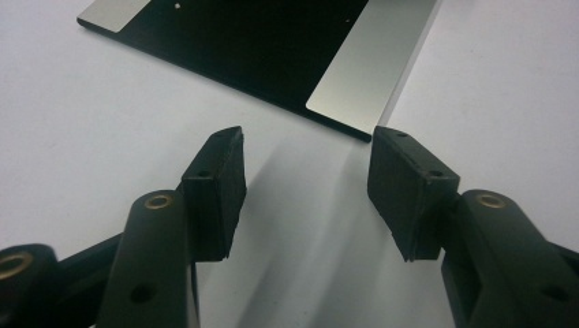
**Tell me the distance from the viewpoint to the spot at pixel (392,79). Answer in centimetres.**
13.1 cm

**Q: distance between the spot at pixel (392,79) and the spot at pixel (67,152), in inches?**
5.6 in

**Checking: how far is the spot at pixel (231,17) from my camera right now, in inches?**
5.9 in

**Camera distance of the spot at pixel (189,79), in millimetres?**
137 mm

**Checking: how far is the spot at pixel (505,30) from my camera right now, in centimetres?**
14.0 cm

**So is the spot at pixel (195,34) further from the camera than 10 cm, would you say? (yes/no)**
yes

